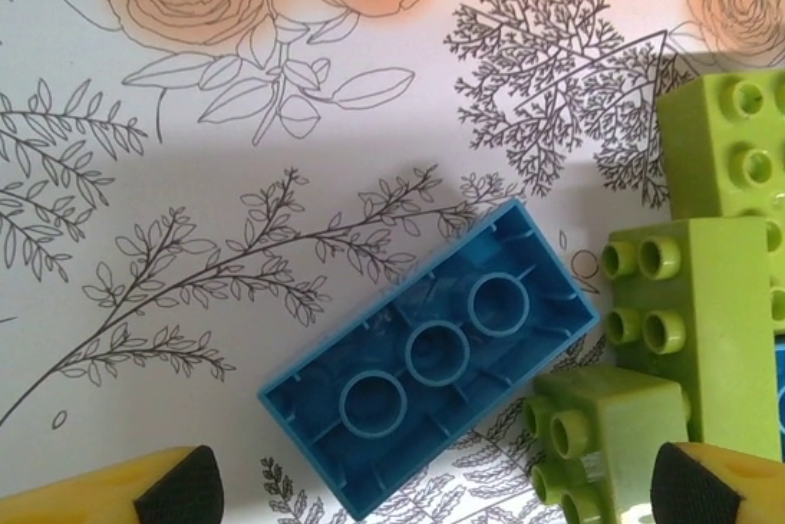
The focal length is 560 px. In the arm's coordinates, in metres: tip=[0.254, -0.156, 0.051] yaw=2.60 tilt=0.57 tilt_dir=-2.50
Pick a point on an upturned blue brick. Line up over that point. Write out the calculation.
Upturned blue brick: at (428, 356)
Where the gripper would land: (410, 441)
Offset right in the picture ≈ 0.004 m
Offset up in the picture ≈ 0.016 m
Picture right, in the arm's axes = (cos(yaw), sin(yaw)) = (cos(2.60), sin(2.60)) = (-0.857, 0.516)
Picture up, in the arm's axes = (-sin(yaw), cos(yaw)) = (-0.516, -0.857)
Move = offset right · picture right + offset up · picture up = 0.004 · (-0.857, 0.516) + 0.016 · (-0.516, -0.857) = (-0.012, -0.012) m
New position = tip + move = (0.254, -0.156) + (-0.012, -0.012) = (0.242, -0.168) m
Length of the move = √((-0.012)² + (-0.012)²) = 0.017 m
Lined up before moving (within 0.02 m)? 0.017 < 0.02, so yes
